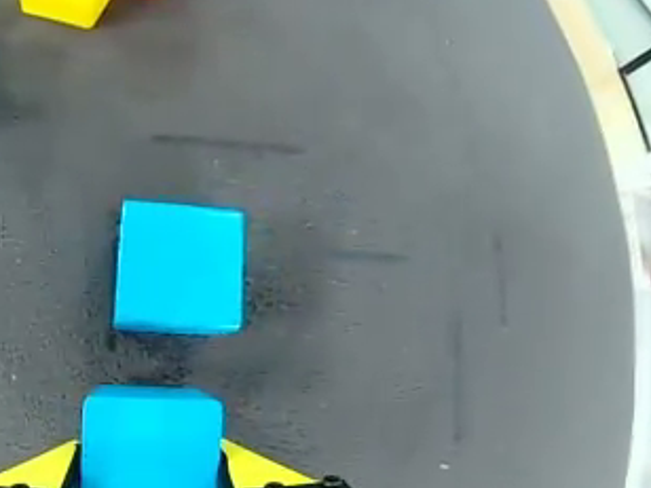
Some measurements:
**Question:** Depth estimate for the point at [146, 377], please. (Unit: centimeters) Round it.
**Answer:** ~12cm.

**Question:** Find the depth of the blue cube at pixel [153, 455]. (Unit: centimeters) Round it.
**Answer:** ~8cm.

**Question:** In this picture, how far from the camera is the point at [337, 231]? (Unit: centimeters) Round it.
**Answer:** ~16cm.

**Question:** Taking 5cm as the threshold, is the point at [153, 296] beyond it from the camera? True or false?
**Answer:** True.

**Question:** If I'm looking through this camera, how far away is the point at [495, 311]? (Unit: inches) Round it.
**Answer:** ~7in.

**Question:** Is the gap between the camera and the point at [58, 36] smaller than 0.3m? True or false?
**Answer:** True.

